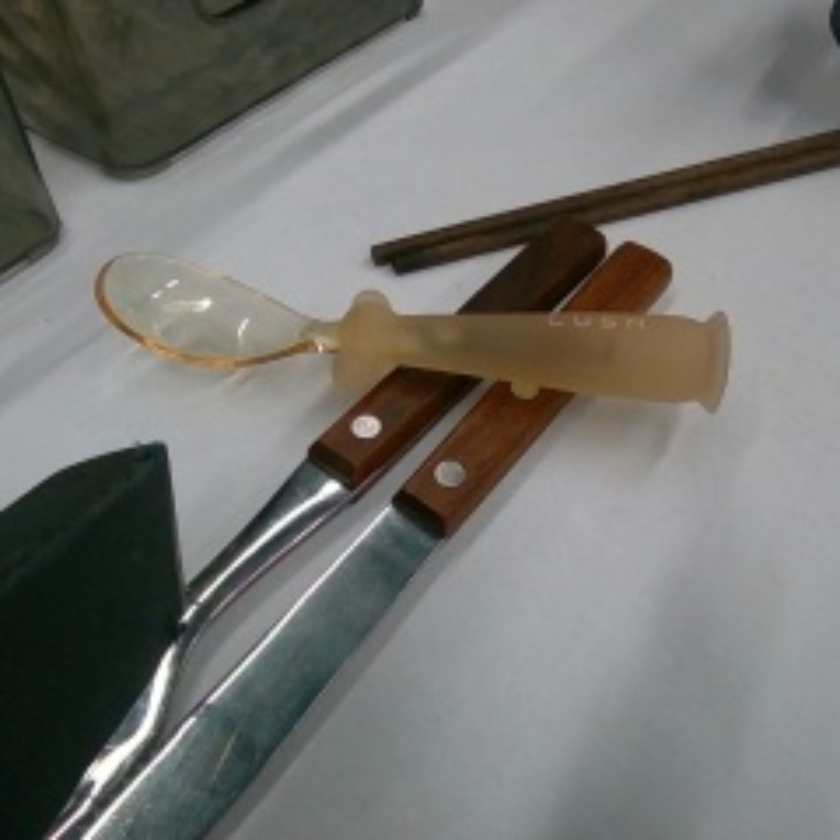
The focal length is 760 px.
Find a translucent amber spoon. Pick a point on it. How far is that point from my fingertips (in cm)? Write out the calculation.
Where the fingertips would meet: pixel (552, 463), depth ≈ 11.2 cm
Translucent amber spoon: pixel (197, 316), depth ≈ 16.1 cm
Forward = object depth − fingertip depth = 16.1 − 11.2 = 4.9 cm
Right of the fingertips ≈ -7.0 cm
Down from the fingertips ≈ -2.8 cm
Total distance = √(forward² + right² + down²) = √(4.9² + (-7.0)² + (-2.8)²) = 9.0 cm
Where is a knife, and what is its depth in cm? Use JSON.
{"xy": [218, 750], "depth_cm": 11.8}
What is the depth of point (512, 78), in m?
0.266
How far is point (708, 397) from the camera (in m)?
0.150
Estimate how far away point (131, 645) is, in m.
0.073
